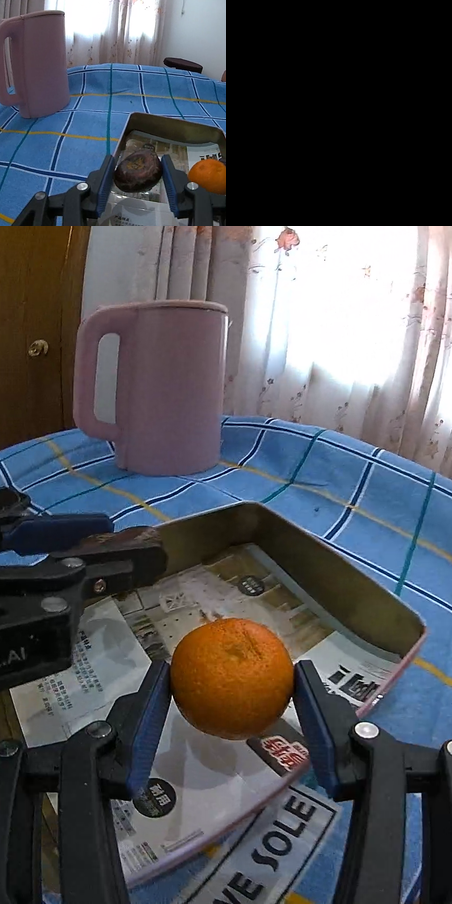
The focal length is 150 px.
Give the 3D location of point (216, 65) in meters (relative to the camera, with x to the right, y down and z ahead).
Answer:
(1.695, -0.854, 1.873)

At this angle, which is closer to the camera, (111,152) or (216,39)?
(111,152)

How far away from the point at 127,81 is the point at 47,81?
7.78 inches

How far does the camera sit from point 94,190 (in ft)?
0.244

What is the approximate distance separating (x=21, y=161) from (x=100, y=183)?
6.52 inches

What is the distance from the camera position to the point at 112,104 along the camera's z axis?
324 millimetres

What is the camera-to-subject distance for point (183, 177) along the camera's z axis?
0.078 metres

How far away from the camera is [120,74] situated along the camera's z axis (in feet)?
1.240

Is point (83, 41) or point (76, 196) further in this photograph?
point (83, 41)

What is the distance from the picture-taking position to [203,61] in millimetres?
1999

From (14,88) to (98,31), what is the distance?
1103 millimetres

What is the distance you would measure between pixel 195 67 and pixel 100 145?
2.020m

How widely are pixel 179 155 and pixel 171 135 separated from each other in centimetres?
3.5

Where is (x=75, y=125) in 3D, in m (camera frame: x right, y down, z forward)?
(-0.069, 0.022, 0.256)

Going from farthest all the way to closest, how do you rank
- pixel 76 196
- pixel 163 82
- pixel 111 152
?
1. pixel 163 82
2. pixel 111 152
3. pixel 76 196

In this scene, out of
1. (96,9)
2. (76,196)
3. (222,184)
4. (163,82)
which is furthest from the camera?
(96,9)

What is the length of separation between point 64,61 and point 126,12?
1355 millimetres

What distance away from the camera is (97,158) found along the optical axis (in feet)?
0.629

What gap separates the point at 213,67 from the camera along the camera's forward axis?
193.2 cm

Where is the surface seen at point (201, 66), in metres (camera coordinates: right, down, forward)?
(1.264, -0.703, 1.754)

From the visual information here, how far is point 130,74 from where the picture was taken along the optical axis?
0.377 meters

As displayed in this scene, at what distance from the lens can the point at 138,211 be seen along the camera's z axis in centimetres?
12.6

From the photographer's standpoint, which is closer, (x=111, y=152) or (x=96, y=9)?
(x=111, y=152)
